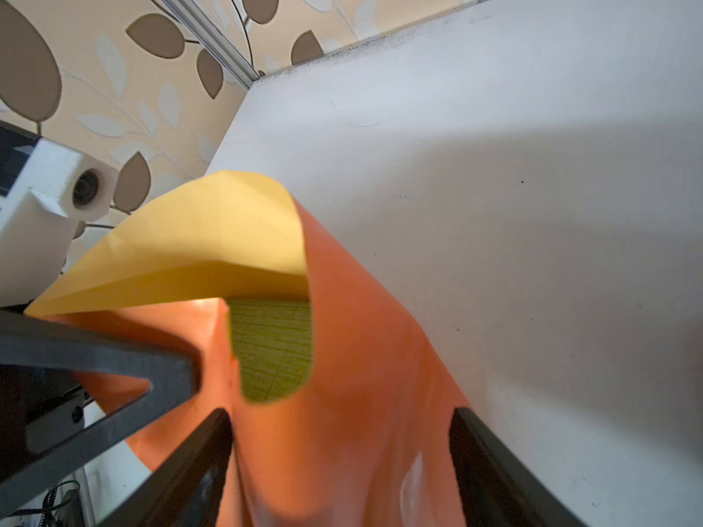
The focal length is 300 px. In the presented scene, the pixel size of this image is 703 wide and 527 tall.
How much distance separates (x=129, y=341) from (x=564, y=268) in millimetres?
237

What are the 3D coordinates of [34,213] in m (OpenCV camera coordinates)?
(-0.164, -0.024, 0.146)

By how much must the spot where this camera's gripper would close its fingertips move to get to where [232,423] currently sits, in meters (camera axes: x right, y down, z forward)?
(-0.029, -0.006, -0.011)

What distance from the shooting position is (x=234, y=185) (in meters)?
0.085

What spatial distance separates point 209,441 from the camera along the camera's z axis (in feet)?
0.258

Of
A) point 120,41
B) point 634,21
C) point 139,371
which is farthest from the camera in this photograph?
point 120,41

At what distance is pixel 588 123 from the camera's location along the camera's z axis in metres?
0.219

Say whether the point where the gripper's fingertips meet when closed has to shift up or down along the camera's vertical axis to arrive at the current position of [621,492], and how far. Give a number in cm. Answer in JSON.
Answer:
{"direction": "down", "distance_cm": 5.5}

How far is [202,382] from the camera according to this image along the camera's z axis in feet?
0.362

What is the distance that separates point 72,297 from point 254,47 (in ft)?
2.149

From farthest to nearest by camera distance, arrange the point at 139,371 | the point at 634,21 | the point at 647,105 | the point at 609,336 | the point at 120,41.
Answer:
the point at 120,41 → the point at 634,21 → the point at 647,105 → the point at 609,336 → the point at 139,371

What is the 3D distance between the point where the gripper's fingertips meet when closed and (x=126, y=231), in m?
0.098

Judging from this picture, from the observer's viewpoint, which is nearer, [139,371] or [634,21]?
[139,371]

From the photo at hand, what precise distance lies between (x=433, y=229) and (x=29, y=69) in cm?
65.6

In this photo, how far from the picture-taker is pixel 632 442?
0.500ft

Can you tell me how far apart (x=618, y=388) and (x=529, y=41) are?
0.914ft

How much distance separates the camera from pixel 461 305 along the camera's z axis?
221 millimetres

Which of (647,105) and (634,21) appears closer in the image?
(647,105)

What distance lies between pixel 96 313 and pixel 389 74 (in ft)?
1.272

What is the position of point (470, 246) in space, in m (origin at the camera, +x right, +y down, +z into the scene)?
(0.093, -0.013, 0.233)

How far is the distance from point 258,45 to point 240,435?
70.7 centimetres

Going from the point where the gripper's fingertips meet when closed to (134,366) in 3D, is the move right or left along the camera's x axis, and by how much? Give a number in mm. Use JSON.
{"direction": "left", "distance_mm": 73}

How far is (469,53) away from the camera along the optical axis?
0.311 metres

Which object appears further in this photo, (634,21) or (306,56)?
(306,56)

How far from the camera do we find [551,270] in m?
0.198

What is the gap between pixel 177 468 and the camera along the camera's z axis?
0.067 meters

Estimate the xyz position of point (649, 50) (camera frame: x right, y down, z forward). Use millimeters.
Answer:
(212, -143, 214)
